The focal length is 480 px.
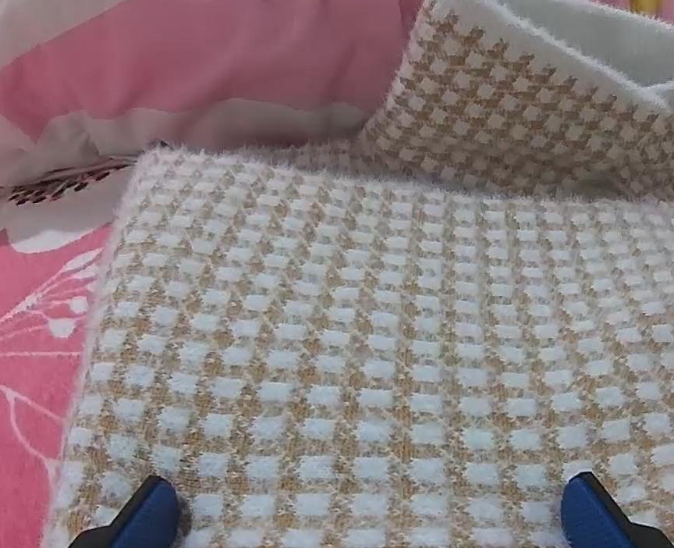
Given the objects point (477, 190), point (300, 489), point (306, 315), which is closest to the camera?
point (300, 489)

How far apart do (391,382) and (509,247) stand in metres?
0.085

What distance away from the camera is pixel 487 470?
112mm

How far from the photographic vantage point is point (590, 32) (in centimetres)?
19.8

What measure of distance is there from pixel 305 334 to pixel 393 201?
0.083 meters

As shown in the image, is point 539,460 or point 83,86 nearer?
point 539,460

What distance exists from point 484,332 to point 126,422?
0.369ft

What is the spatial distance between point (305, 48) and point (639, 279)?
19.2 centimetres

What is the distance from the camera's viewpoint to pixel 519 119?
21.1cm

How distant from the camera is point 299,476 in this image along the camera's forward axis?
0.366ft

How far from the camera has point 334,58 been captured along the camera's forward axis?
0.782ft

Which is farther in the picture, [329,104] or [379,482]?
[329,104]

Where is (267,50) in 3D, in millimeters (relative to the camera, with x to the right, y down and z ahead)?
(-36, -116, 228)

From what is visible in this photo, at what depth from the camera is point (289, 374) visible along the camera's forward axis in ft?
0.439

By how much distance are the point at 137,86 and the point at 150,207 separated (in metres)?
0.108

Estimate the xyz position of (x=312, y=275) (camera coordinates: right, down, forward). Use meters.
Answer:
(-0.008, 0.001, 0.165)

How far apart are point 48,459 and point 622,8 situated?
1.142ft

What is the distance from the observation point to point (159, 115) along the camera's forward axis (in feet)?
0.863

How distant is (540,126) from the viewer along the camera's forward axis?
0.211 meters

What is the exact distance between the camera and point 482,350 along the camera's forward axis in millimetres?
145

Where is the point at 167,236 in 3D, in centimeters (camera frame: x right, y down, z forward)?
(-6.2, -1.5, 16.9)

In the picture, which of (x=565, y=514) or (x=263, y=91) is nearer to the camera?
(x=565, y=514)

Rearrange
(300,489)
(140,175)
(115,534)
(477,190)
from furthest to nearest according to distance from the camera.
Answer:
(477,190)
(140,175)
(300,489)
(115,534)
